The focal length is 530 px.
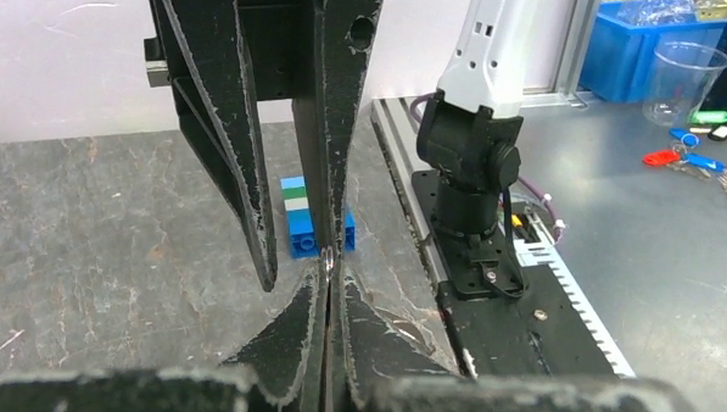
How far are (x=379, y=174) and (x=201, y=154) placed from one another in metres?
0.46

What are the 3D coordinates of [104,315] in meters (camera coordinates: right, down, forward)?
(-0.234, 0.098, 0.461)

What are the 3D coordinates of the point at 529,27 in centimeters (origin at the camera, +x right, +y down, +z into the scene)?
(13.1, -14.1, 42.3)

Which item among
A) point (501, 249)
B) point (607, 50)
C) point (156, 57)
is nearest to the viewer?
point (156, 57)

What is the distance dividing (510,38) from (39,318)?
47.0 centimetres

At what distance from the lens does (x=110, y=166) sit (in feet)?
2.13

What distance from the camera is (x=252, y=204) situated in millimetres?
160

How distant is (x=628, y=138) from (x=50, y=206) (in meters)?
0.73

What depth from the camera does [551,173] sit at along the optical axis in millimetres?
651

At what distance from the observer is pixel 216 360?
0.43m

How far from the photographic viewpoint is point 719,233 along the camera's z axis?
0.56 meters

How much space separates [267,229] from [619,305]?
1.381 ft

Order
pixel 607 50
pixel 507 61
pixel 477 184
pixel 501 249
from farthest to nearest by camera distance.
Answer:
pixel 607 50, pixel 501 249, pixel 477 184, pixel 507 61

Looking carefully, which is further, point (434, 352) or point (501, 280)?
point (501, 280)

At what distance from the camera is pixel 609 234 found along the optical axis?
56.3 centimetres

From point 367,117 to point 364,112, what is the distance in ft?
0.12

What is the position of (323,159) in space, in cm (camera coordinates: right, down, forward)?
(-1.3, -1.4, 16.2)

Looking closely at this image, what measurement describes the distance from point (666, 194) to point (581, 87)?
0.27 meters

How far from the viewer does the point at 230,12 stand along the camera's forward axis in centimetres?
13.6

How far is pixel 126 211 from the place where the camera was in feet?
1.90

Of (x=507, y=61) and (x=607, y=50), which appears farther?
(x=607, y=50)

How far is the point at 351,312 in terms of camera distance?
10.3 centimetres

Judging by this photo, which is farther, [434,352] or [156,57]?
[434,352]
